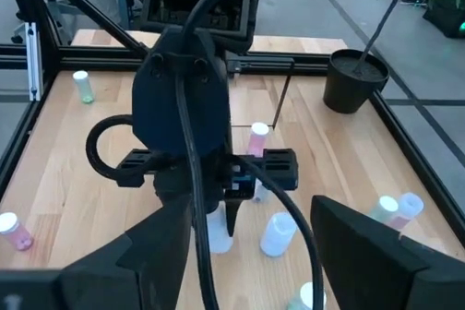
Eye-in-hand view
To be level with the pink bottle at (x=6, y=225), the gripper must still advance 21 cm.
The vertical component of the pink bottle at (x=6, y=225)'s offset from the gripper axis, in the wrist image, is 15 cm down.
